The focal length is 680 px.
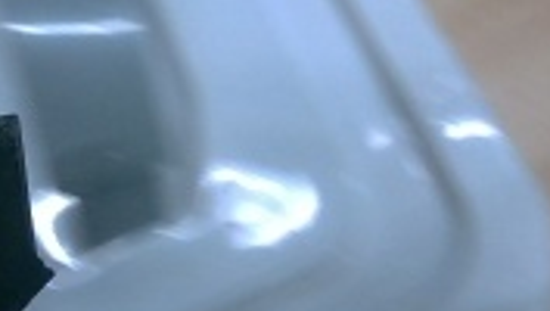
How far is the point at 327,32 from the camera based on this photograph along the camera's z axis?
0.570ft

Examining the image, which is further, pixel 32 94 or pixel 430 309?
pixel 32 94

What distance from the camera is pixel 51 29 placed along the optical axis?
17.3cm

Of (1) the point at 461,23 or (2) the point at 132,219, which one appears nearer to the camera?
(2) the point at 132,219

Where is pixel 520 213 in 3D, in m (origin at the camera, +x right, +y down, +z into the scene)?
(0.056, 0.013, 0.153)

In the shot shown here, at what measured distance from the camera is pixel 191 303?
0.145m

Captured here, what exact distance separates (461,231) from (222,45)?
0.075 metres

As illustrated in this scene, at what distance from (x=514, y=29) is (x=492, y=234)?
0.058m

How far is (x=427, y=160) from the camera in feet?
0.520

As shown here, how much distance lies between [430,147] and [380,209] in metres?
0.020

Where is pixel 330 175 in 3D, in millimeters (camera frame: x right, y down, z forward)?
(13, 5, 157)

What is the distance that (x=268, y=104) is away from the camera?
0.165 metres

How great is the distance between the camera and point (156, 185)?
0.511 ft

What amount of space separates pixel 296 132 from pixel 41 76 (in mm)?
64

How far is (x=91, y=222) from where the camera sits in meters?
0.152

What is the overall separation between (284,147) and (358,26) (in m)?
0.040

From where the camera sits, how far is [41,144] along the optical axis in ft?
0.524

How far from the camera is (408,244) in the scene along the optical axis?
150mm

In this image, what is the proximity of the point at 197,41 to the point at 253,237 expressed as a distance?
0.177 feet

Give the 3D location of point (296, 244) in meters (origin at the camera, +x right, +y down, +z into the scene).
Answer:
(0.005, 0.019, 0.150)
